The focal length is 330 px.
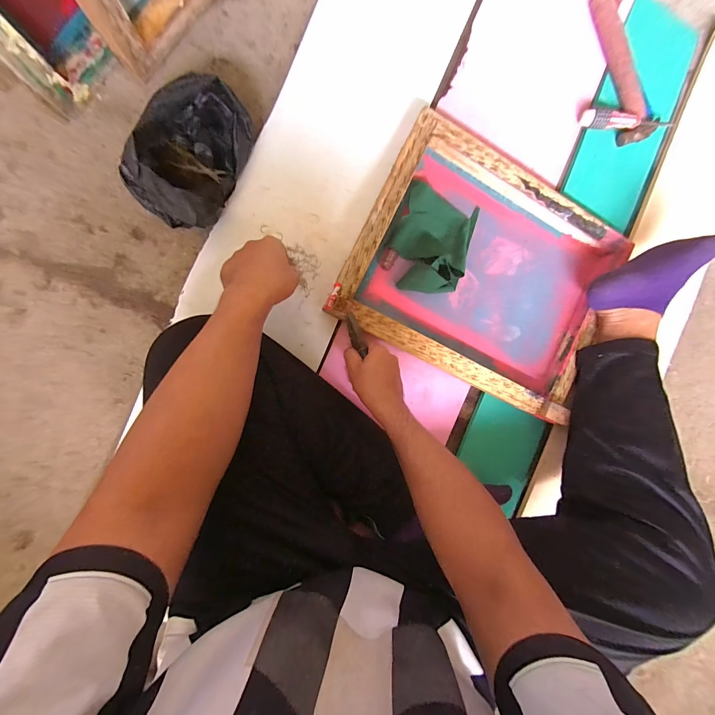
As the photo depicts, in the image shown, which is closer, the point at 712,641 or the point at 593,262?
the point at 593,262

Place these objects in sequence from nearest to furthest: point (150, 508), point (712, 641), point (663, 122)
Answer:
1. point (150, 508)
2. point (663, 122)
3. point (712, 641)

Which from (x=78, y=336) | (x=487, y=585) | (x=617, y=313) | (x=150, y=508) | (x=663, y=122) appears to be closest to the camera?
(x=150, y=508)

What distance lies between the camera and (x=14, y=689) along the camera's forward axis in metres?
0.169

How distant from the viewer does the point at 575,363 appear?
59.0 cm

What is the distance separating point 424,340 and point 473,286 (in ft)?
0.481

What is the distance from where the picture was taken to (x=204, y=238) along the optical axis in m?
0.518

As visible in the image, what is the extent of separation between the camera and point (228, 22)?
1.616 feet

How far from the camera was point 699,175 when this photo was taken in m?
0.724

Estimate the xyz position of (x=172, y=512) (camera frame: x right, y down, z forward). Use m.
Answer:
(-0.157, 0.131, 0.277)

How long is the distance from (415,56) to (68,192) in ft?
1.942

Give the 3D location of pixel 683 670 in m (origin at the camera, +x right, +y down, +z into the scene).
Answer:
(0.670, 0.644, 0.671)

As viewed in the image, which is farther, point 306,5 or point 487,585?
point 306,5

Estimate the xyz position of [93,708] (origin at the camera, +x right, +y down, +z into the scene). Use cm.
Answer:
(-14.7, 19.5, 18.2)

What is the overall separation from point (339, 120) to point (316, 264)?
0.785ft

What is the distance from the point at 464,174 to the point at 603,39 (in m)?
0.346

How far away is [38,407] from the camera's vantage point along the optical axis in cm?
48.4

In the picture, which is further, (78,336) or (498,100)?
(498,100)

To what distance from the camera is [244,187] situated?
0.509 m

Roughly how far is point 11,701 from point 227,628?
5.75 inches

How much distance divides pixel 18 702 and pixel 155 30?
0.706 m

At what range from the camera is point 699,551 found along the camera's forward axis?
407 millimetres

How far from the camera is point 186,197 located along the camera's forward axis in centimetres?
41.9
